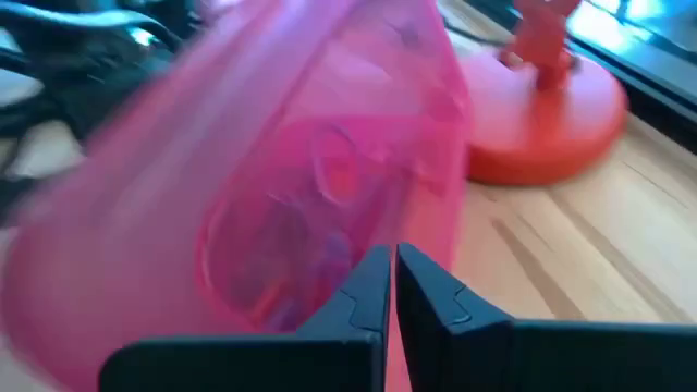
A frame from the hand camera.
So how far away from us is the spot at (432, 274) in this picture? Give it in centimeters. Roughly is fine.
8
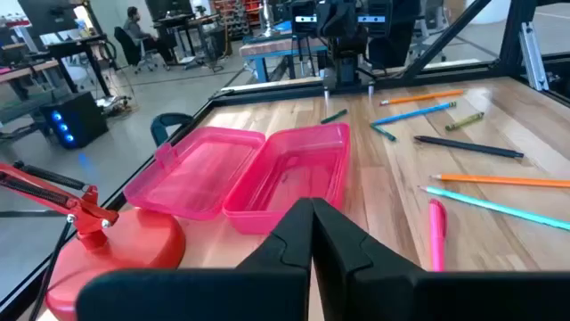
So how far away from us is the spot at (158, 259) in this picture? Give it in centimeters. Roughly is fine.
30
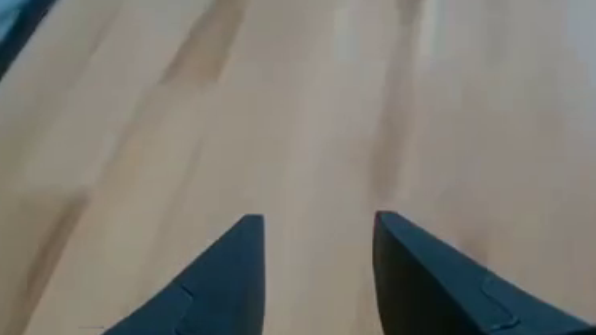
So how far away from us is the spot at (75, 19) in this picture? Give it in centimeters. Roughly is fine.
32
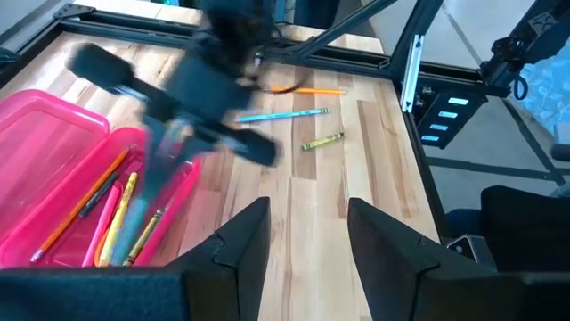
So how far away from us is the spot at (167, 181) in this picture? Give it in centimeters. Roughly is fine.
27
